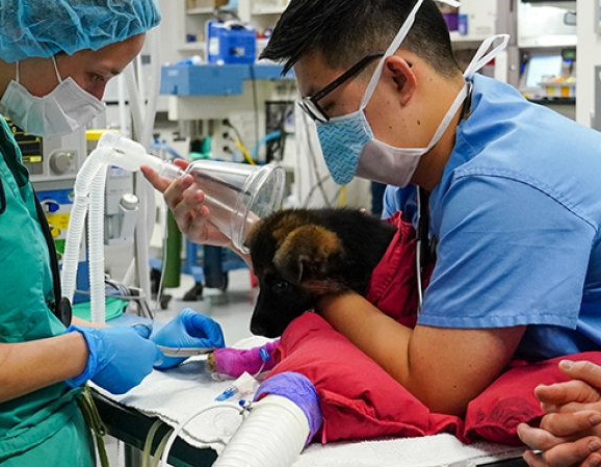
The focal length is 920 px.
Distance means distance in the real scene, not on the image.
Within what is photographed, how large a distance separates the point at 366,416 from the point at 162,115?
239 inches

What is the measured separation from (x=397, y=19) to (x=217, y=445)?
72 cm

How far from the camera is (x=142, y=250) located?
8.12 feet

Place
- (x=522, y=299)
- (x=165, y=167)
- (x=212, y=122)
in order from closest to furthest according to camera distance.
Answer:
(x=522, y=299)
(x=165, y=167)
(x=212, y=122)

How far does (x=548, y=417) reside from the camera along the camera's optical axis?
1.15 metres

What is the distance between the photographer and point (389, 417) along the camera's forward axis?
4.31 feet

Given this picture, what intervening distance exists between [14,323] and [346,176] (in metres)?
0.59

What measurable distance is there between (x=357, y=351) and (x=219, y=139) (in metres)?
4.78

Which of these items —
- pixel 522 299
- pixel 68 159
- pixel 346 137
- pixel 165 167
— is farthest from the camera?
pixel 68 159

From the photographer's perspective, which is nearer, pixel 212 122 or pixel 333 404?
pixel 333 404

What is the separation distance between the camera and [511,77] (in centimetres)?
608

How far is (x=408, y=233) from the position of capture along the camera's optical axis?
1.57 m

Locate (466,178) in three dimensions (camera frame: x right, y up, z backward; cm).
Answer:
(24, 8, -134)

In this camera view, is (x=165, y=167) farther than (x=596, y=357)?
Yes

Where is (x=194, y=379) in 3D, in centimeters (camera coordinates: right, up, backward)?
(-19, -26, -166)

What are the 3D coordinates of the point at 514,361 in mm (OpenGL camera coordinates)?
(318, -190, -1368)

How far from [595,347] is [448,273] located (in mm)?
244

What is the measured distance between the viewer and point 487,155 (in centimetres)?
134

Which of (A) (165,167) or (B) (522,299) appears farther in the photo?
(A) (165,167)

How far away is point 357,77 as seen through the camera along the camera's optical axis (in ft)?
4.78

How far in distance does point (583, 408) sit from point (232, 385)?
0.66 m

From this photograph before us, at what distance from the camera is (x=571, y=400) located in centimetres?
114

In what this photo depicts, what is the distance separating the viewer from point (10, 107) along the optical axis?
1.42 m
